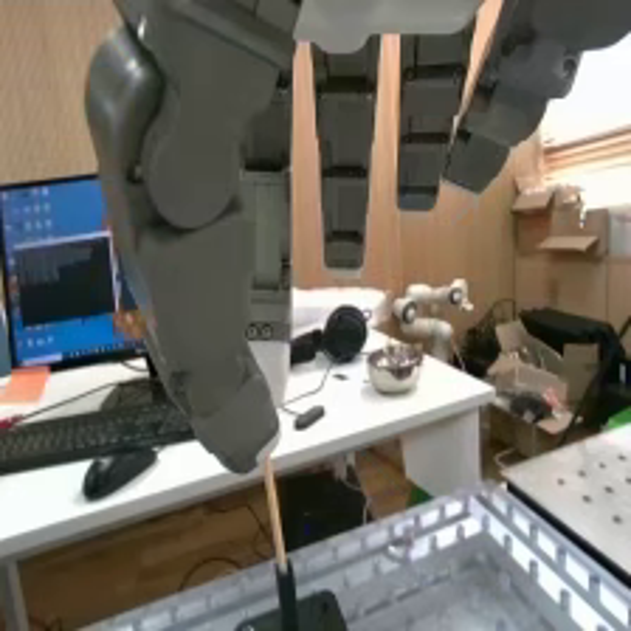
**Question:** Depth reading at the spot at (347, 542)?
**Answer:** Around 32cm.

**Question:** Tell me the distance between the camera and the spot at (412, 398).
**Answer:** Around 72cm.

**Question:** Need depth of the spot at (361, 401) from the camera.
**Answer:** Around 73cm.

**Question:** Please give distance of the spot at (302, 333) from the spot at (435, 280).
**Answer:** Around 212cm.

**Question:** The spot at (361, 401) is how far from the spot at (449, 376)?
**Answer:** Around 19cm.

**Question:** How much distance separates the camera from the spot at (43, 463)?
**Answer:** Around 66cm.

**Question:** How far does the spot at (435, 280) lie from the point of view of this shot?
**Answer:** Around 294cm.

